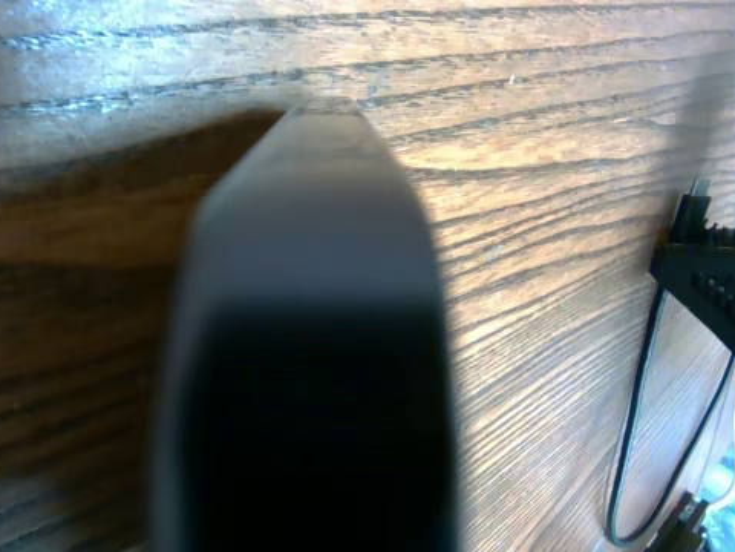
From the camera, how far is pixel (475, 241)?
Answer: Approximately 5.0 inches
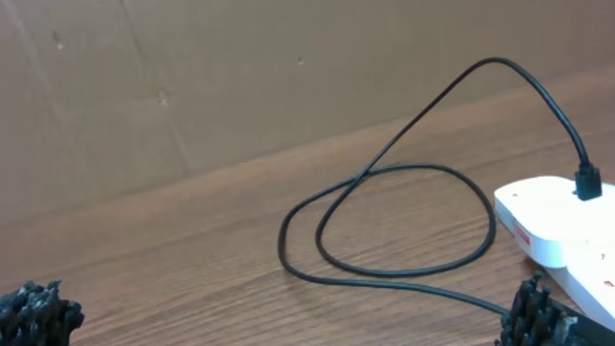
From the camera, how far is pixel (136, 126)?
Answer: Approximately 24.3 inches
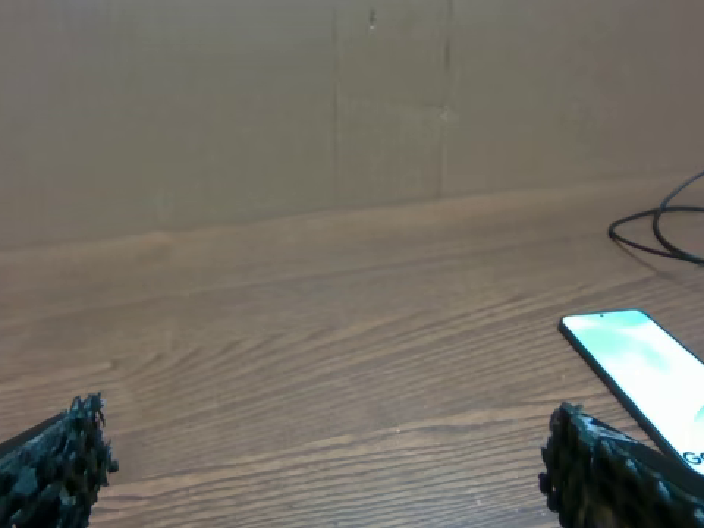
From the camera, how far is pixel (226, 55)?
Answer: Approximately 20.7 inches
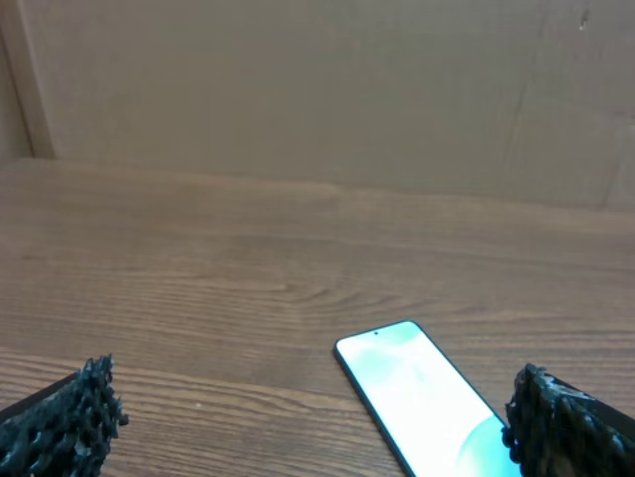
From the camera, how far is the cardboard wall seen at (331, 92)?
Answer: Approximately 22.3 inches
